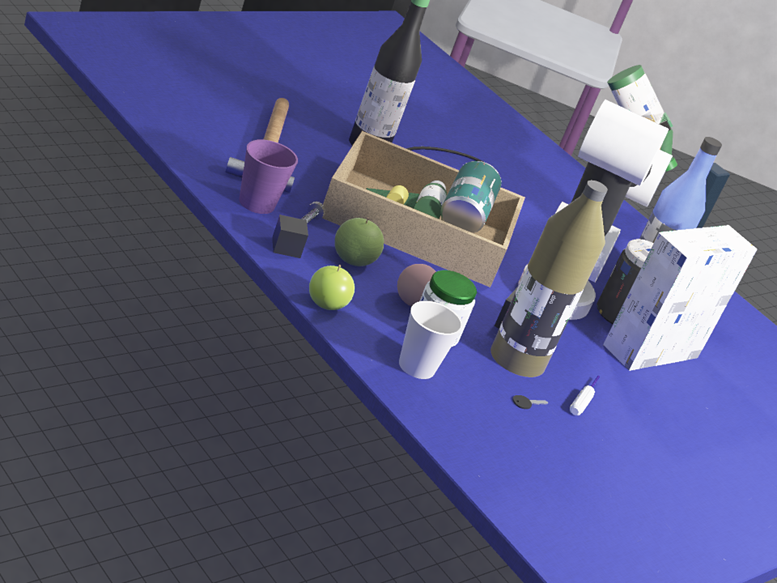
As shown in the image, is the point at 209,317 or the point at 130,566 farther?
the point at 209,317

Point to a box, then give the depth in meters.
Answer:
(678, 295), 2.163 meters

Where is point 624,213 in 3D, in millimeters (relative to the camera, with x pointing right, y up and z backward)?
(443, 147, -2676)

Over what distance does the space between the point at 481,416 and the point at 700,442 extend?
0.36 meters

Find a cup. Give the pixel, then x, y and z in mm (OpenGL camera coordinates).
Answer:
(265, 175), at (-190, 180, -2206)

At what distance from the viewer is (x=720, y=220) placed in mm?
4397

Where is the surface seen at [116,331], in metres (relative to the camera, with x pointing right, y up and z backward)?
(-0.571, -0.084, -2.986)

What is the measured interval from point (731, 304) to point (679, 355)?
11.15 inches

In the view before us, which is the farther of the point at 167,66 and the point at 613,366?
the point at 167,66

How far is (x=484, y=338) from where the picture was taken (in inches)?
85.23

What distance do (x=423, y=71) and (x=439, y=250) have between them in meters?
0.74

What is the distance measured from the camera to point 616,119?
6.837 ft

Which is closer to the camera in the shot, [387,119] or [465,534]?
[387,119]

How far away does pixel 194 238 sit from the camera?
3373 mm

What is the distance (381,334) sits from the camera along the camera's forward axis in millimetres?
2085

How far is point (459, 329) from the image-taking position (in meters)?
2.00

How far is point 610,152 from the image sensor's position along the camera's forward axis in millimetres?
2085

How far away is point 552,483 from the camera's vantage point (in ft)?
6.31

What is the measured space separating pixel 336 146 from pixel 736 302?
761mm
